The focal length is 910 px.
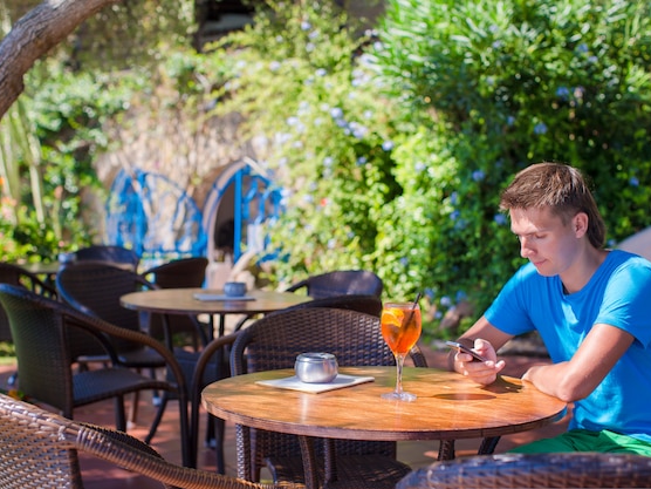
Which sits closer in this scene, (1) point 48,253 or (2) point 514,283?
(2) point 514,283

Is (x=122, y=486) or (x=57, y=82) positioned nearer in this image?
(x=122, y=486)

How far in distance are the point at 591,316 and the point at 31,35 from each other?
1904 mm

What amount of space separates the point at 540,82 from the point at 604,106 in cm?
48

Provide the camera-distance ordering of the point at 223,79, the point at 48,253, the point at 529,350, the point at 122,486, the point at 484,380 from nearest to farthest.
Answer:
the point at 484,380 < the point at 122,486 < the point at 529,350 < the point at 48,253 < the point at 223,79

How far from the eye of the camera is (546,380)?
80.4 inches

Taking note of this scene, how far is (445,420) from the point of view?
1758 mm

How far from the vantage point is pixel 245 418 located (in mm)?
1775

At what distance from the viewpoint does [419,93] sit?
6.41 m

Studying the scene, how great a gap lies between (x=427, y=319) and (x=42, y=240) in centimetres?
339

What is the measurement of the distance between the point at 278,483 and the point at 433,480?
1.20 meters

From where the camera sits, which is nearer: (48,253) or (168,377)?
(168,377)

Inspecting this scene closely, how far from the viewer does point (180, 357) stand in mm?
4189

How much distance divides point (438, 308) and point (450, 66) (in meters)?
1.91

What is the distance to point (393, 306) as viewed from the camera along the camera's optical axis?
6.57 ft

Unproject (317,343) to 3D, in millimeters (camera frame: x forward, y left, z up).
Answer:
(2604, 22, -280)

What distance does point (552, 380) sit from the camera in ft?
6.60

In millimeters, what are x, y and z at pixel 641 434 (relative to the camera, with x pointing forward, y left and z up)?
(2059, -713, -429)

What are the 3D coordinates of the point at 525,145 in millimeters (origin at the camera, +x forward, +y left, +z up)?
(6512, -1425, 702)

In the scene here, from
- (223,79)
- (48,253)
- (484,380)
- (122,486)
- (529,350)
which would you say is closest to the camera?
(484,380)

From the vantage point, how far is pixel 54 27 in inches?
114

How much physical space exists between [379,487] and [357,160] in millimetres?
5347

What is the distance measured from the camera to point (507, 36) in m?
5.98
